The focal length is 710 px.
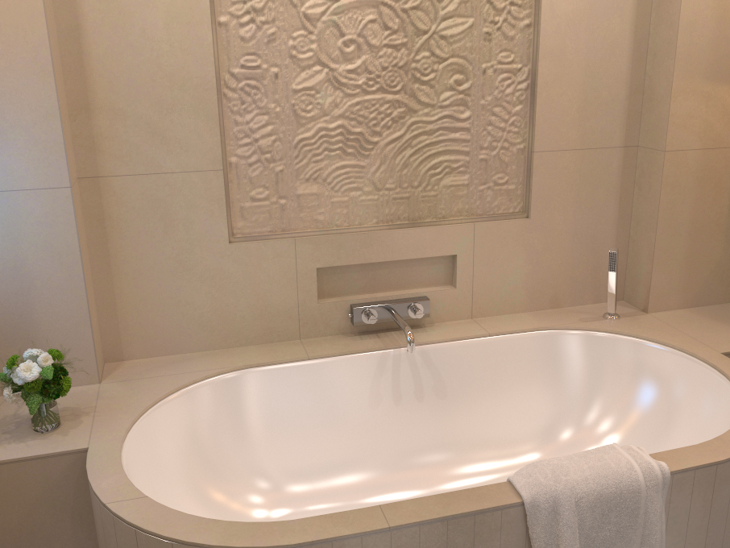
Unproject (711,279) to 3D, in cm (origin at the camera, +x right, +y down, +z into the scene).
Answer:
(131, 2, 268)

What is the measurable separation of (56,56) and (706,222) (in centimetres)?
222

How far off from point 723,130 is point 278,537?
2.06 meters

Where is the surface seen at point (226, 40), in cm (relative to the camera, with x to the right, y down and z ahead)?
(-42, -70, 216)

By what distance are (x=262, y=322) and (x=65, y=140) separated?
837 millimetres

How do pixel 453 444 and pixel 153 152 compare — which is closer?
pixel 153 152

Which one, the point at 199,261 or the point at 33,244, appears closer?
the point at 33,244

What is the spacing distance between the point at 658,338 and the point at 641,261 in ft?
1.15

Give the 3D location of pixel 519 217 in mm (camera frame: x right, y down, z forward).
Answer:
(558, -202, 2573)

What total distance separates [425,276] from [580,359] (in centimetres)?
62

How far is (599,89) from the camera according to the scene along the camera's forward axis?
249 cm

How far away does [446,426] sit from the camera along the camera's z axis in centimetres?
242

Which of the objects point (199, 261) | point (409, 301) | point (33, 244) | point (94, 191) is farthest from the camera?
point (409, 301)

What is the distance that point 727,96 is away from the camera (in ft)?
8.07

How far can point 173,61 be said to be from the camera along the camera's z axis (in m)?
2.11

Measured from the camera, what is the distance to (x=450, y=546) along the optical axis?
1.55m

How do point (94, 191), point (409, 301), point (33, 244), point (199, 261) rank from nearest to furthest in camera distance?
point (33, 244) → point (94, 191) → point (199, 261) → point (409, 301)

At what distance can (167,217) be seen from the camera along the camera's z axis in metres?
2.24

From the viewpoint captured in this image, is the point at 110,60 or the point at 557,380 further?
the point at 557,380

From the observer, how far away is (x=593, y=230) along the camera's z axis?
2.65 metres

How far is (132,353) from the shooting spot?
233 cm

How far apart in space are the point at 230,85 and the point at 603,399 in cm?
163

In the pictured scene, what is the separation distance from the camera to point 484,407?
2.46 meters
